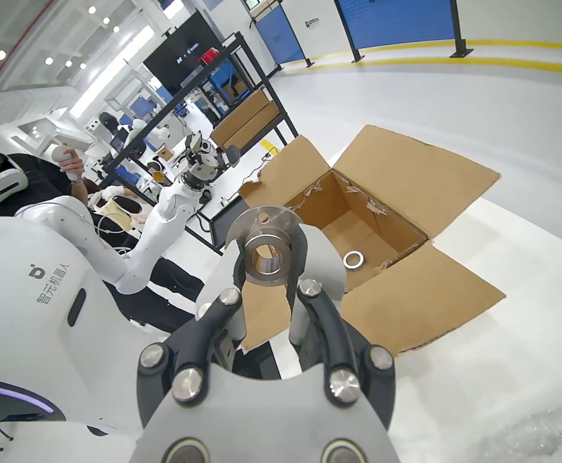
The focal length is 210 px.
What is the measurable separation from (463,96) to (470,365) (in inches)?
77.97

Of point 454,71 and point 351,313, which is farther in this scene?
point 454,71

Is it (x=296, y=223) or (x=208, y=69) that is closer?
(x=296, y=223)

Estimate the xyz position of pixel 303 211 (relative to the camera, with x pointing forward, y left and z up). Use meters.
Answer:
(0.565, -0.066, 0.045)

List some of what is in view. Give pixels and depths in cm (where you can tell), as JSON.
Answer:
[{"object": "cardboard box", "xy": [417, 280], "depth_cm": 28.4}, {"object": "flat metal ring", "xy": [354, 258]}, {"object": "bright steel flange", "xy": [263, 217], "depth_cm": 13.0}]

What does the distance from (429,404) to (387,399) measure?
40.6 centimetres

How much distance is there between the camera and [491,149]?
1133 mm

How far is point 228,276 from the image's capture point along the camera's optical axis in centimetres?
9.8

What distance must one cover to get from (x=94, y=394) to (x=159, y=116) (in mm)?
874

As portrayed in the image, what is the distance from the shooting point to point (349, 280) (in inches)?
20.10

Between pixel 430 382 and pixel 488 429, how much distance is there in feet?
0.305

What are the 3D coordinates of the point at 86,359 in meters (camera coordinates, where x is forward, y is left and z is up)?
(0.306, 0.293, -0.198)

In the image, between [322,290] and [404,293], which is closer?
[322,290]

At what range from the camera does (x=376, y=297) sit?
30.4cm

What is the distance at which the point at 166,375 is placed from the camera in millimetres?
64

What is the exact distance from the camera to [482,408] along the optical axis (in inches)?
11.03

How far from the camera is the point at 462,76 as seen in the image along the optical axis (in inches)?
61.96

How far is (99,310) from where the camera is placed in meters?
0.355
